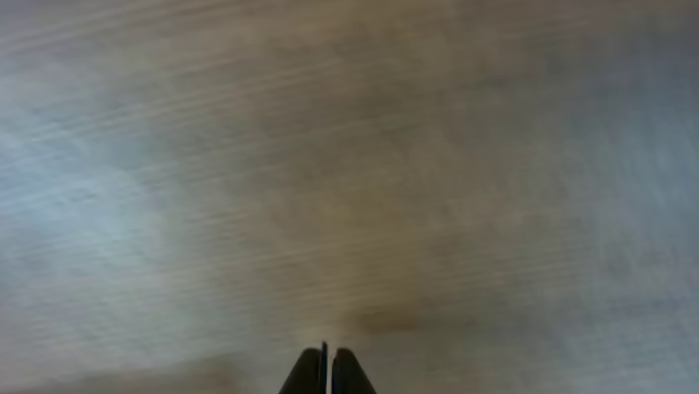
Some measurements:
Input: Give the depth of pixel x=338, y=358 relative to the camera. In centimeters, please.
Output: 8 centimeters, roughly.
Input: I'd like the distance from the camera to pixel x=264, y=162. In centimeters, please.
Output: It's roughly 11 centimeters from the lens.
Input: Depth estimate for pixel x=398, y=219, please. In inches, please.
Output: I'd estimate 4 inches.
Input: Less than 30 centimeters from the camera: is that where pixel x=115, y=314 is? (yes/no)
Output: yes
